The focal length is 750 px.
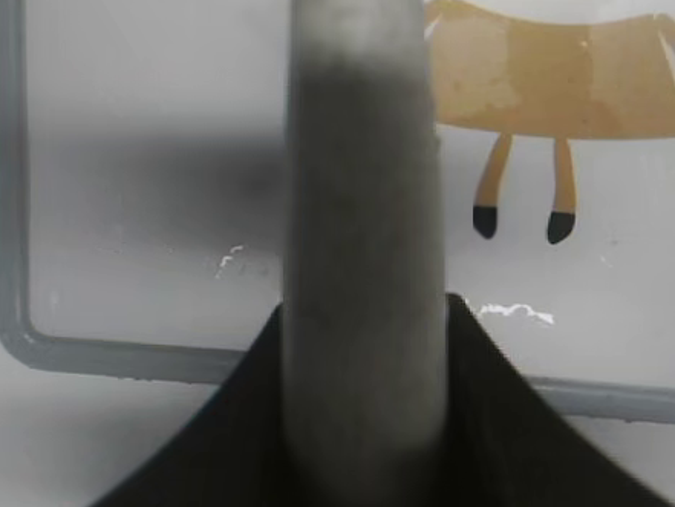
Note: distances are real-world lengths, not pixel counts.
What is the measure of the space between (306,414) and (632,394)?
0.100m

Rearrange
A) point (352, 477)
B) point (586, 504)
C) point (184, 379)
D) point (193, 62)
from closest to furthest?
point (586, 504) < point (352, 477) < point (193, 62) < point (184, 379)

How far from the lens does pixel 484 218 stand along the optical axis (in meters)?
0.156

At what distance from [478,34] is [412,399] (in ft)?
0.273

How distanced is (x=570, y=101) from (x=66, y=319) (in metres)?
0.118

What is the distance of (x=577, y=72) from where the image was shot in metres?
0.145

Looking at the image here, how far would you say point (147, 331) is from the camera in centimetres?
17.1

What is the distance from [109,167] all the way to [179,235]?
20mm

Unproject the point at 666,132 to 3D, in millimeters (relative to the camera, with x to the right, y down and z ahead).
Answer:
(66, -24, 147)

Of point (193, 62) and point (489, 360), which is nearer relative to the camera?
point (489, 360)

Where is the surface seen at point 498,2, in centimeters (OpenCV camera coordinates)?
(3.1, -4.9, 14.3)

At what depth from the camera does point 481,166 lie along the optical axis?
0.152 m

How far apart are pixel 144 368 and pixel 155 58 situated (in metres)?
0.068

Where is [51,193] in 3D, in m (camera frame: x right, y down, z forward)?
(-0.061, -0.013, 0.164)

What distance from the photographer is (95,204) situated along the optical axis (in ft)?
0.537

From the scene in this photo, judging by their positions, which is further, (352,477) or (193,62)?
(193,62)

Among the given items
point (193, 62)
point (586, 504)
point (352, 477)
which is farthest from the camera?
point (193, 62)

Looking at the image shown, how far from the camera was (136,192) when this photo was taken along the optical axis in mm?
162

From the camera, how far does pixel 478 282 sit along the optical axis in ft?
0.525

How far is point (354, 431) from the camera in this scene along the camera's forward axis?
8.9 cm

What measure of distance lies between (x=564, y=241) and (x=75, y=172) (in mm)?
104

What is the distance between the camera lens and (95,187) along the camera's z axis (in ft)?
0.533
